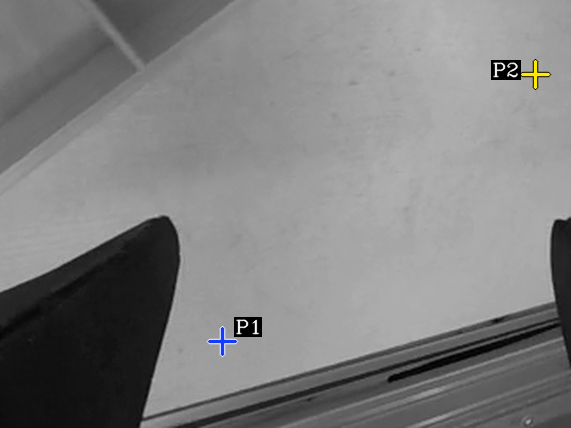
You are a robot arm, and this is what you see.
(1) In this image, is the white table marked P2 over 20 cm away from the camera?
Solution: Yes
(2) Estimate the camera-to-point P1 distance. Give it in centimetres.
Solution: I'd say 41.3 cm.
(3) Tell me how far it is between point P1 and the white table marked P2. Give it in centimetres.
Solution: I get 24.8 cm.
